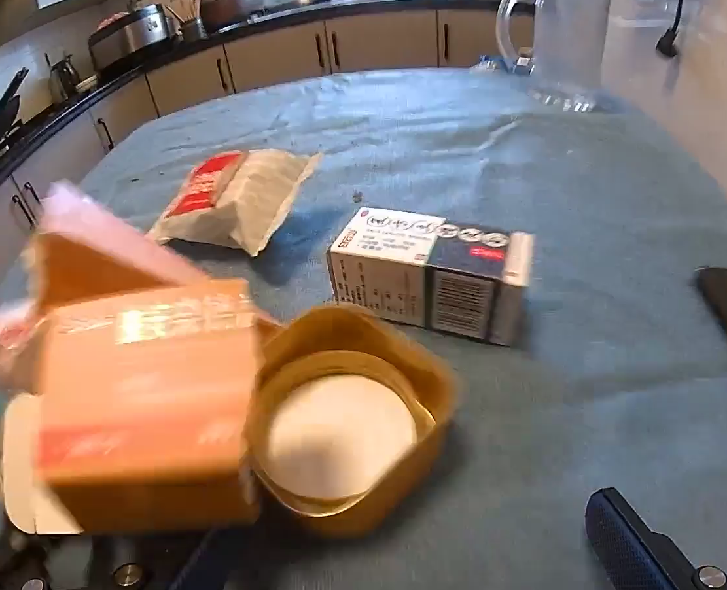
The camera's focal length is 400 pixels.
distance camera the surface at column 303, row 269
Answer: Around 206 millimeters.
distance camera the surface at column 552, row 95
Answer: Around 389 millimeters.
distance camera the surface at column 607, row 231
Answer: Around 213 millimeters.
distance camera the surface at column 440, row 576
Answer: Around 94 millimeters.
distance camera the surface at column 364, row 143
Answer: Around 325 millimeters.
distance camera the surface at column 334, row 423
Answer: Around 127 millimeters.
